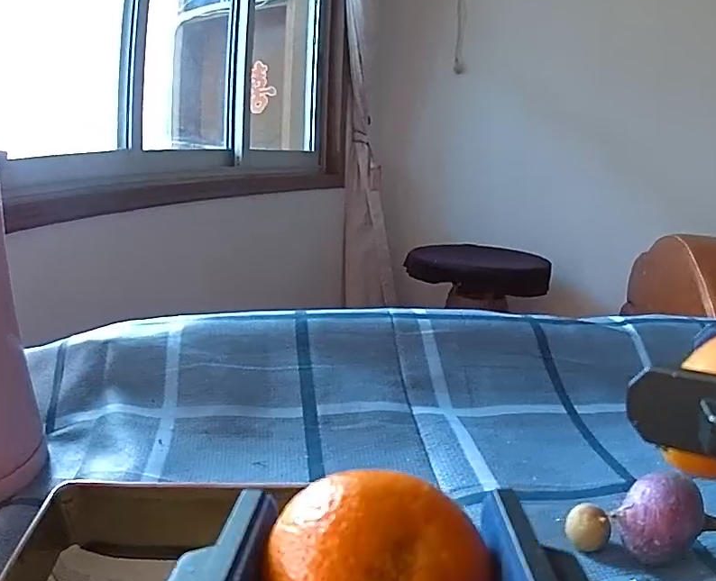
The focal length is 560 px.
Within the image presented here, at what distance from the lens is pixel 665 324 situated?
0.494 metres

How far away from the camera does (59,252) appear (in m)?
1.129

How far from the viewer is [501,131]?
8.049ft

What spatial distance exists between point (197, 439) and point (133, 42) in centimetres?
133.9

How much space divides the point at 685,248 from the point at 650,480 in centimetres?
141.7

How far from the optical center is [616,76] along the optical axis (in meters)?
2.198

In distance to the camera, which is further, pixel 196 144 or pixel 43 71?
pixel 196 144

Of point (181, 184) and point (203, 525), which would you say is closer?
point (203, 525)

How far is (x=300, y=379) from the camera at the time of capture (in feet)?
1.349

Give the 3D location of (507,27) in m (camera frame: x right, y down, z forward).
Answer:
(0.683, -1.267, 2.340)

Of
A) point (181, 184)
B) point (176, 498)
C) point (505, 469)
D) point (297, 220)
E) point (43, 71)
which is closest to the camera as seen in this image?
point (176, 498)

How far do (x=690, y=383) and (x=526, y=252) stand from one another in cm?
251.9

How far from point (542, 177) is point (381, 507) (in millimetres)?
2541

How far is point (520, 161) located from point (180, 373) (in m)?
2.327

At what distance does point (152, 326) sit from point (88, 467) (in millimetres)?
149

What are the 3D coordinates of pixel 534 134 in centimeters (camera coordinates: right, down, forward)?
(80.2, -73.9, 239.8)

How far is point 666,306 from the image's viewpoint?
1.524m

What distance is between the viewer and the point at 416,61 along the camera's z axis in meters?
2.531

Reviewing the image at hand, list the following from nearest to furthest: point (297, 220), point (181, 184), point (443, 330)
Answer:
point (443, 330) → point (181, 184) → point (297, 220)

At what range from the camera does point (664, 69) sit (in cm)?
209.6

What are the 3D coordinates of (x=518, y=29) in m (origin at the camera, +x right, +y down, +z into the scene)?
(0.732, -1.256, 2.326)

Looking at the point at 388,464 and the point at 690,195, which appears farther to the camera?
the point at 690,195

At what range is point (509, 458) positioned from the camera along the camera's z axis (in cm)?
34.5
